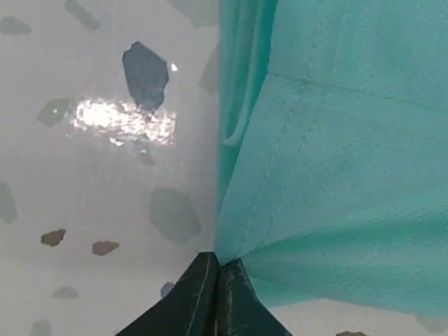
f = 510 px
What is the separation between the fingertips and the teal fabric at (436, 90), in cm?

Something like 7.9 cm.

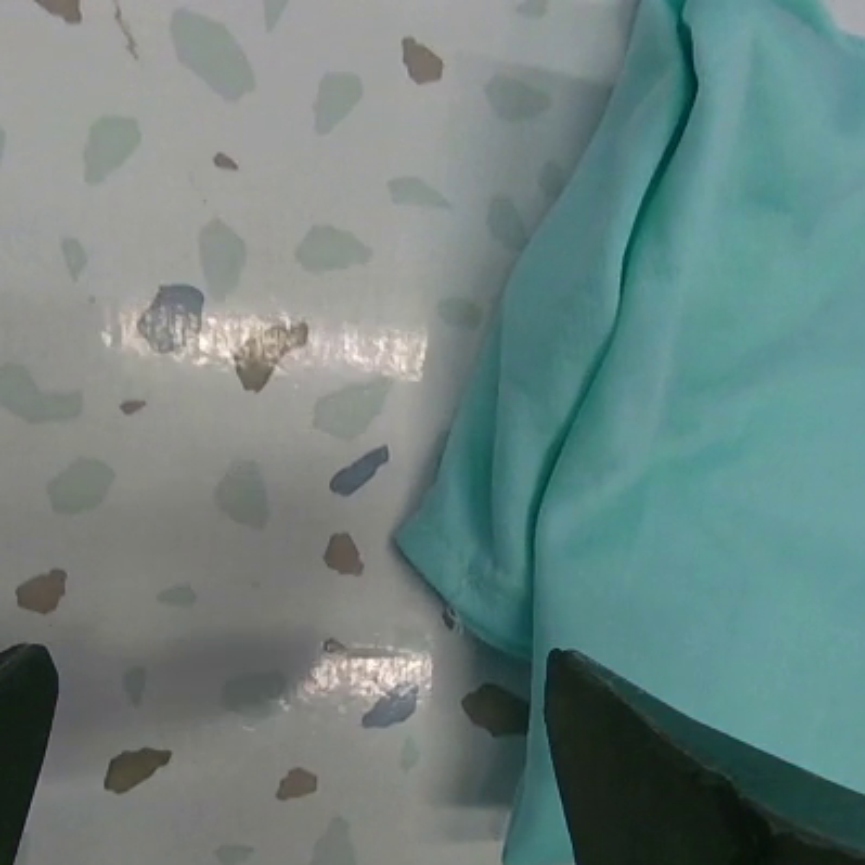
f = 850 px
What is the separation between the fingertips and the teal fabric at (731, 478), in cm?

Something like 11.7 cm.

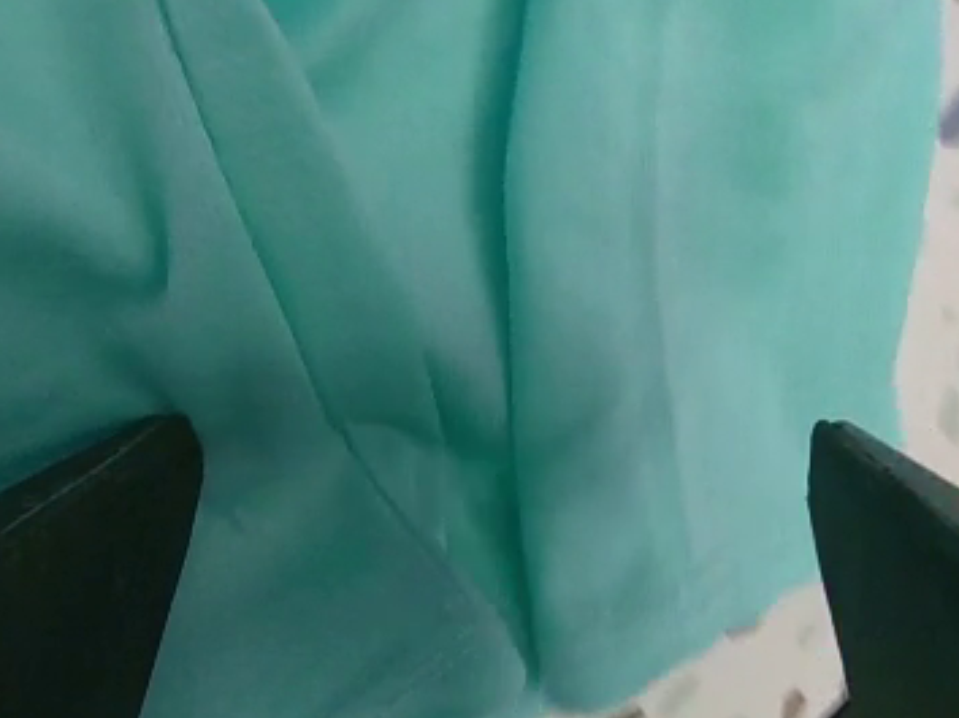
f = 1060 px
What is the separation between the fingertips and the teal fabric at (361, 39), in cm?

Something like 6.1 cm.

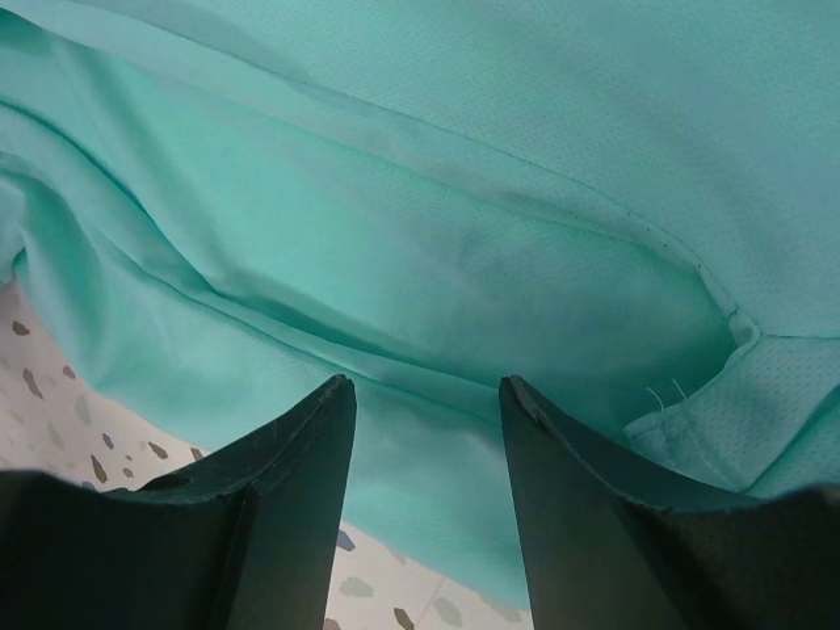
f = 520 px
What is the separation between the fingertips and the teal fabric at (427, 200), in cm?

Something like 5.3 cm.

